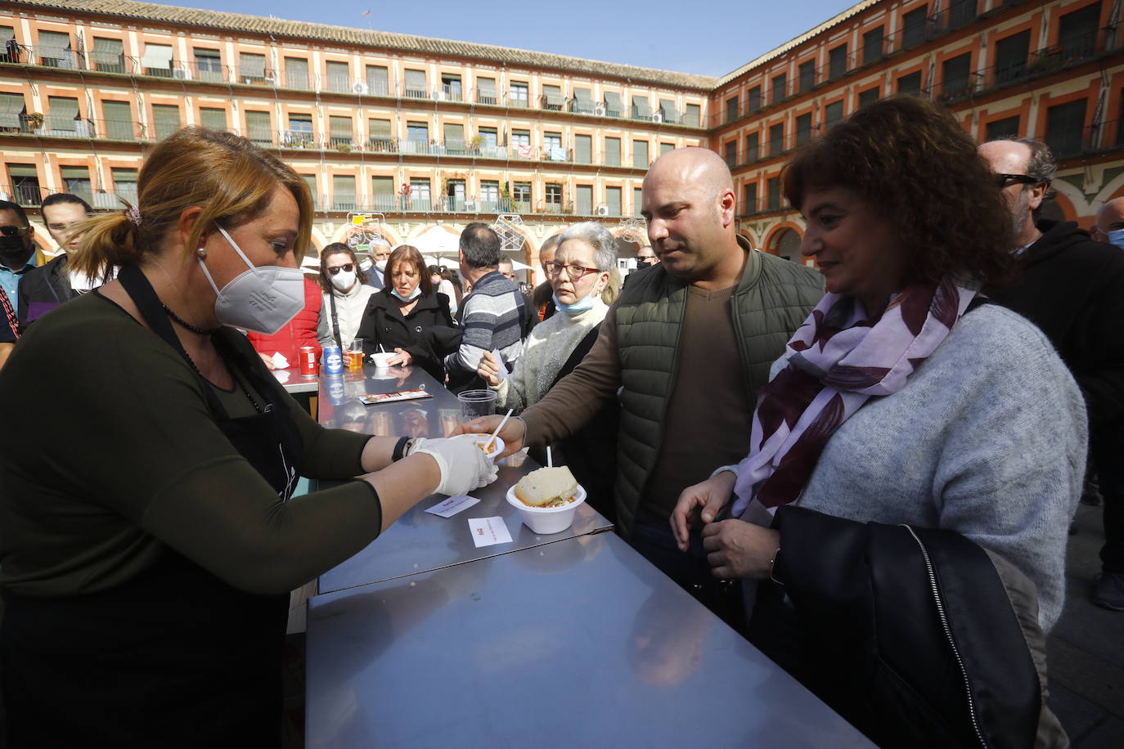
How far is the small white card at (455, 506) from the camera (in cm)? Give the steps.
Edges: (425, 510), (480, 501)
True size ≈ 17.1 cm
Size in pixels = √((480 − 425)² + (510 − 501)²) = 56 px
Focal length ≈ 530 px
Distance from the camera = focal length × true size ÷ size in pixels = 530 × 17.1 ÷ 56 = 161.8 cm
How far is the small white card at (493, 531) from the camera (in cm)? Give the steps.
Edges: (471, 533), (508, 528)
True size ≈ 10.2 cm
Size in pixels = √((508 − 471)² + (533 − 528)²) = 37 px
Distance from the camera = focal length × true size ÷ size in pixels = 530 × 10.2 ÷ 37 = 146.1 cm
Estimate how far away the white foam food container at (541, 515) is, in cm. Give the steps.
Edges: (506, 495), (586, 498)
True size ≈ 21.3 cm
Size in pixels = √((586 − 506)² + (498 − 495)²) = 80 px
Distance from the camera = focal length × true size ÷ size in pixels = 530 × 21.3 ÷ 80 = 141.1 cm
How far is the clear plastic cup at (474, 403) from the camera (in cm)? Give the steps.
Edges: (457, 399), (497, 399)
True size ≈ 16.4 cm
Size in pixels = 497 − 457 = 40 px
Distance from the camera = focal length × true size ÷ size in pixels = 530 × 16.4 ÷ 40 = 217.3 cm
